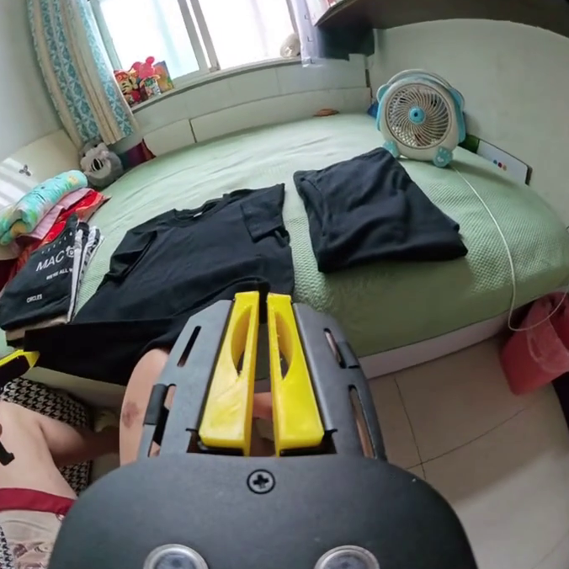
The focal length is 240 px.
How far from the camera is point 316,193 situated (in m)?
0.56

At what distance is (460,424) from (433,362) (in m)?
0.28

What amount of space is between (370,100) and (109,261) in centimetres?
230.7

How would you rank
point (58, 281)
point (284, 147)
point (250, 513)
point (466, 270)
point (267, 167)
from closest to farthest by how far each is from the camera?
1. point (250, 513)
2. point (466, 270)
3. point (58, 281)
4. point (267, 167)
5. point (284, 147)

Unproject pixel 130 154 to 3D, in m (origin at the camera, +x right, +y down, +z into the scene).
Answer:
(-1.319, -1.174, 1.634)

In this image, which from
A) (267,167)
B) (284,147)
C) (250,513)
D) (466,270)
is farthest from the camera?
(284,147)

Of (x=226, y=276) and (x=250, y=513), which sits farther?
(x=226, y=276)

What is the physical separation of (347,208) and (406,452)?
0.81 meters

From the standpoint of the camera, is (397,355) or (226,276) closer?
(226,276)

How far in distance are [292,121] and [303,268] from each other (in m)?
1.75

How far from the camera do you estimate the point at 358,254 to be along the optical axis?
1.345ft

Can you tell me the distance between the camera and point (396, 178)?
0.57 m

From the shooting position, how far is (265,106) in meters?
1.66

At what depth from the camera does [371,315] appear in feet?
1.37

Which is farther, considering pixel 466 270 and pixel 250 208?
pixel 250 208

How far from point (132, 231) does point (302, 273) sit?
0.66 meters

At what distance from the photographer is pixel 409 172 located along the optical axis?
2.271 feet

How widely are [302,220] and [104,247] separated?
2.356ft

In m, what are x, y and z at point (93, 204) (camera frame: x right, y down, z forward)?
(-1.118, -0.500, 1.080)

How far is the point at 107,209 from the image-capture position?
1103mm

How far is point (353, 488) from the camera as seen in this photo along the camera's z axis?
4.2 cm

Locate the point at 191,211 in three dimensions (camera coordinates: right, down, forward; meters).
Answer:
(-0.302, -0.244, 0.721)

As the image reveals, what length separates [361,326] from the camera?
41.6cm
